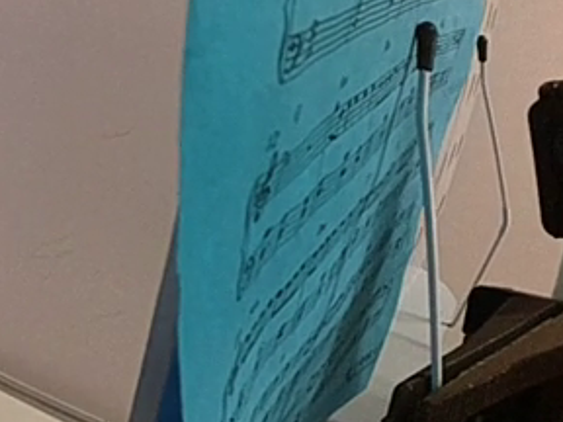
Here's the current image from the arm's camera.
The camera sees point <90, 149> at a depth of 27.7 in.
Measured in 3D, the distance from point <32, 204> to point <548, 305> is 25.5 in.
Looking through the camera, point <32, 204> is about 29.0 in away.
Relative to the camera, point <548, 305> sits at a depth of 8.4 in.
